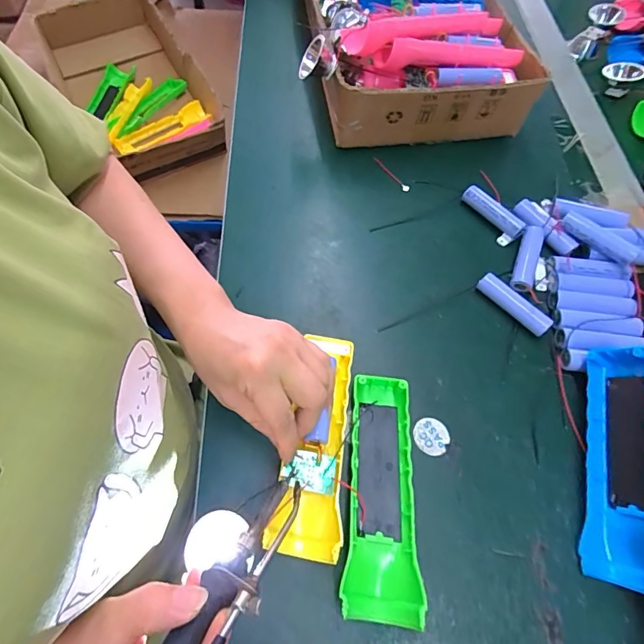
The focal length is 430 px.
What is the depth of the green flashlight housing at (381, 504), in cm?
31.0
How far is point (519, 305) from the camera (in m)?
0.368
